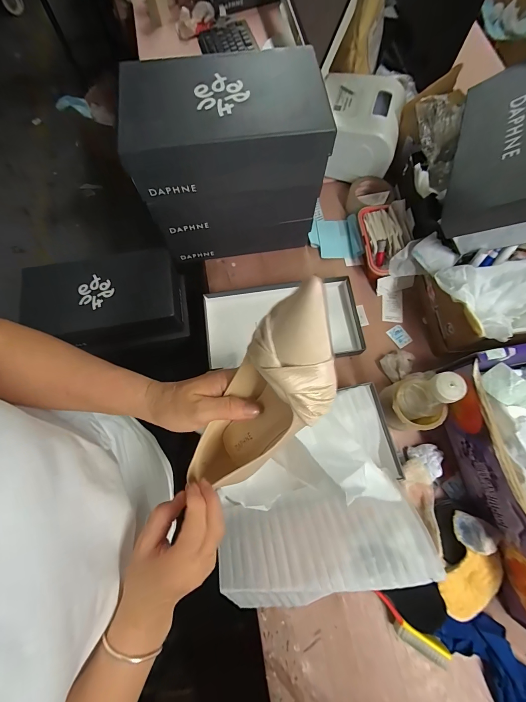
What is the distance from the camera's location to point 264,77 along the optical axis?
427 mm

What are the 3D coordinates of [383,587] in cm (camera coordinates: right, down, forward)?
(14.5, 28.4, 35.6)

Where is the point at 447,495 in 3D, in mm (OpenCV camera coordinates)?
(320, 251, 514)

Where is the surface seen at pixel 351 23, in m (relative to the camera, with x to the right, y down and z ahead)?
(0.171, -0.629, 0.570)

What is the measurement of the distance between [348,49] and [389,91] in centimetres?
11.6

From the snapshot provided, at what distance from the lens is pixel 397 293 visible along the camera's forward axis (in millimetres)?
632

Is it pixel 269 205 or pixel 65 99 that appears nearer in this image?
pixel 269 205

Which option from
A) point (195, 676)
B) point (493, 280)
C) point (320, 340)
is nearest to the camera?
point (320, 340)

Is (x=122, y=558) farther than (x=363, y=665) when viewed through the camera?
No

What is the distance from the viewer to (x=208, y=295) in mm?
608

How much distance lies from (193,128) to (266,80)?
0.430 feet

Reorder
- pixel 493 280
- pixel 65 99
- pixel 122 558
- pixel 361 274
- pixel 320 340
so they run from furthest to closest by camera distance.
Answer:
pixel 65 99 → pixel 361 274 → pixel 493 280 → pixel 122 558 → pixel 320 340

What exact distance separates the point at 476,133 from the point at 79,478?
2.380 feet

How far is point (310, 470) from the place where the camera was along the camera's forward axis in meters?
0.260

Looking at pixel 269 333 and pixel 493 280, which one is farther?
pixel 493 280

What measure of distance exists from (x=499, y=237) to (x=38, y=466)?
0.640 metres

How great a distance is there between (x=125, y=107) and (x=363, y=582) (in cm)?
68.3

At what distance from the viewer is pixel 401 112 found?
0.601m

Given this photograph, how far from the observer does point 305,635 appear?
46.5 cm

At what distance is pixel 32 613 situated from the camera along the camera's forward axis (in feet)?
0.614

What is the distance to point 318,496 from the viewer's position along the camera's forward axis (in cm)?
45.3

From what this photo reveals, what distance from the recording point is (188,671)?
91.5 cm

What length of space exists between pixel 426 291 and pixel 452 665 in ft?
1.998
